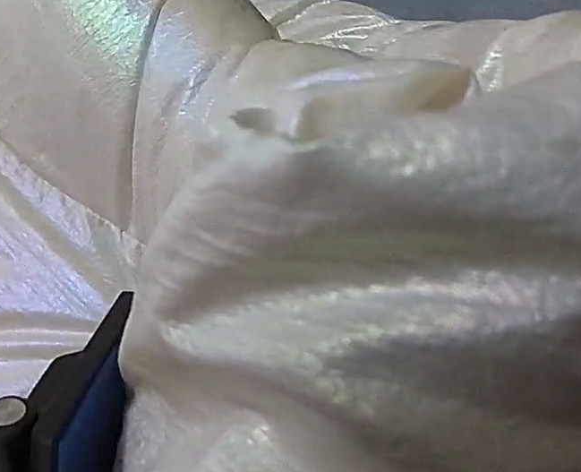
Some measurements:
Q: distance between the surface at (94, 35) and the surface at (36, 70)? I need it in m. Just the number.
0.028
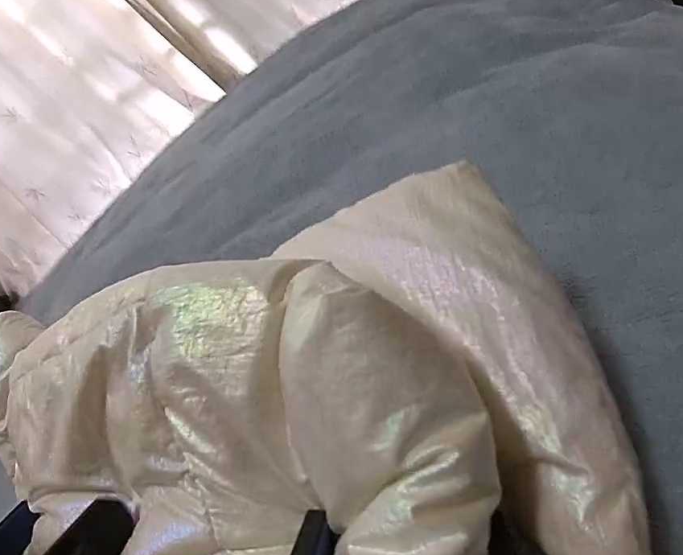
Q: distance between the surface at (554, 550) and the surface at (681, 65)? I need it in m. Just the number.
0.288
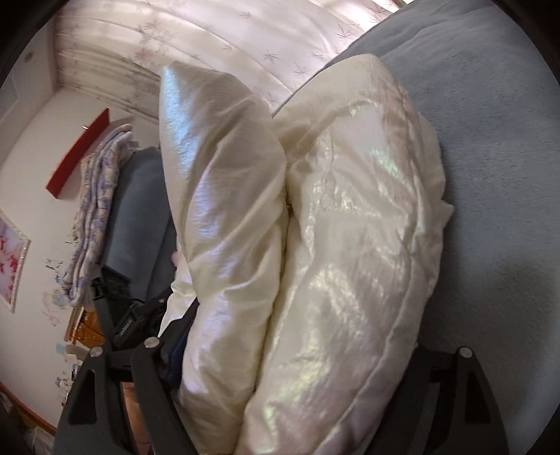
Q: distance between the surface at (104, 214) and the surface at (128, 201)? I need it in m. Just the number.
0.098
